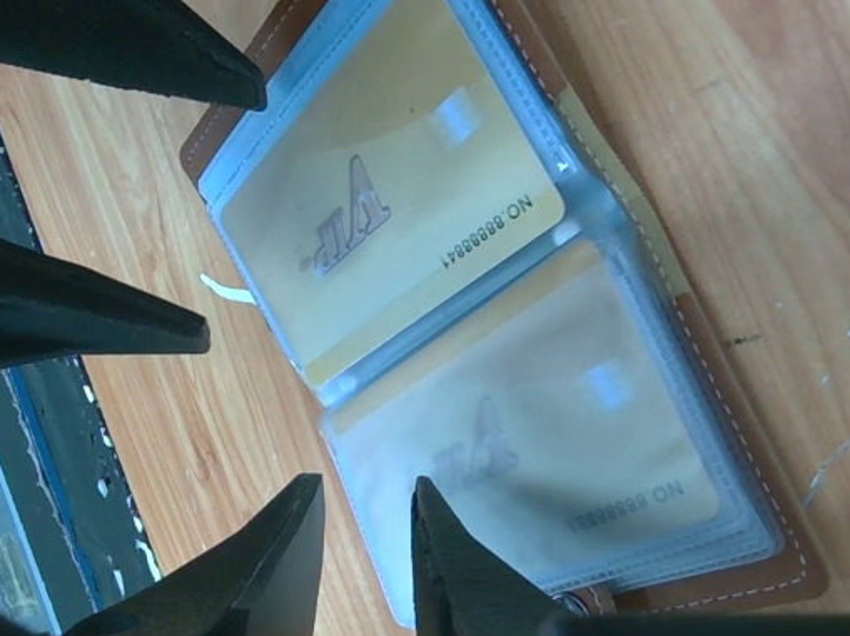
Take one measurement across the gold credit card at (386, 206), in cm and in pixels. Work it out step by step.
Physical span ≈ 5.4 cm
Edge pixels: (312, 98), (448, 296)
Span in the image = sqrt((448 - 312)^2 + (296 - 98)^2) = 240 px
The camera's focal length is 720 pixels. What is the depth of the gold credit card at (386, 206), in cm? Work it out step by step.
Depth = focal length * physical span / span in the image = 720 * 5.4 / 240 = 16.2 cm
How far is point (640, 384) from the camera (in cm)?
12.7
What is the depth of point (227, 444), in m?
0.240
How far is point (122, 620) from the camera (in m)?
0.075
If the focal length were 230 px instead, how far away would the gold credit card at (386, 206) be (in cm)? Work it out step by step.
Depth = focal length * physical span / span in the image = 230 * 5.4 / 240 = 5.2 cm
